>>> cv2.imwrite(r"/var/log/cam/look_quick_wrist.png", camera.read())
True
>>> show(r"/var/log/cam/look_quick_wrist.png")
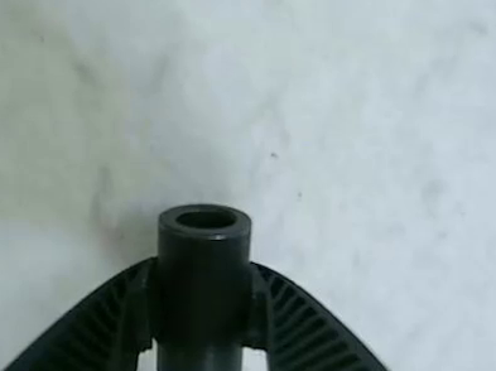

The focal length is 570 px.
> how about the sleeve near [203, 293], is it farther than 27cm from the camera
no
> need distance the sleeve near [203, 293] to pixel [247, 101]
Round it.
4cm
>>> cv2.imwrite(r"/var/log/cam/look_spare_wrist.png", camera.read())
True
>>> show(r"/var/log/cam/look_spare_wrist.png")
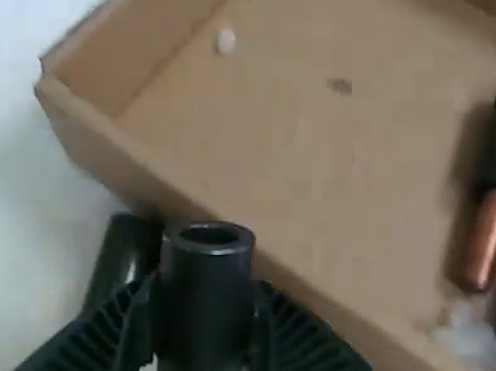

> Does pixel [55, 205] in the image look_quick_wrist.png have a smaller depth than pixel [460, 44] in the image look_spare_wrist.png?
yes
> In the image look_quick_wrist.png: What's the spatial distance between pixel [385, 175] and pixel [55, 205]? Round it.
8cm
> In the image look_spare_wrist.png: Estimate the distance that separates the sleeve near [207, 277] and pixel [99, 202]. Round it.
9cm
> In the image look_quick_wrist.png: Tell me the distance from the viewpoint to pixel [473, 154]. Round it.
14cm
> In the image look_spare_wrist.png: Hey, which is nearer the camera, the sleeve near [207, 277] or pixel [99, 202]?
the sleeve near [207, 277]
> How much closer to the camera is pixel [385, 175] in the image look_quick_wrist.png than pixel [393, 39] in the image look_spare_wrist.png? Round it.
9cm
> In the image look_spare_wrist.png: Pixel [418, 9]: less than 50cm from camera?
yes
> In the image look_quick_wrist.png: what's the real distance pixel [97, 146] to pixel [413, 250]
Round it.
8cm
